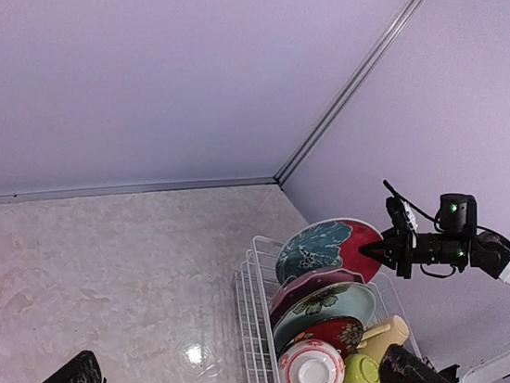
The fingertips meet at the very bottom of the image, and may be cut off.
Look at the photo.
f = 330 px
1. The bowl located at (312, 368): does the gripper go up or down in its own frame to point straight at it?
Down
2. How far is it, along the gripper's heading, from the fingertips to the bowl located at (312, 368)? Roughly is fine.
About 22 cm
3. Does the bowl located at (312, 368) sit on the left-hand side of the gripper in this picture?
Nope
